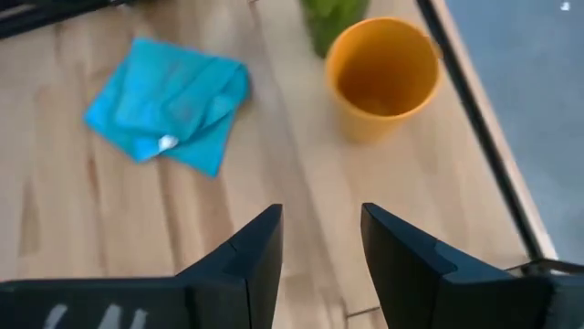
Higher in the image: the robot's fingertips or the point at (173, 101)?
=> The point at (173, 101)
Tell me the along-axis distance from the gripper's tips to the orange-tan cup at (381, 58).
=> 0.196 m
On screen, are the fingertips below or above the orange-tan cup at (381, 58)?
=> Below
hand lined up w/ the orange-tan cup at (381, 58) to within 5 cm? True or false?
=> False
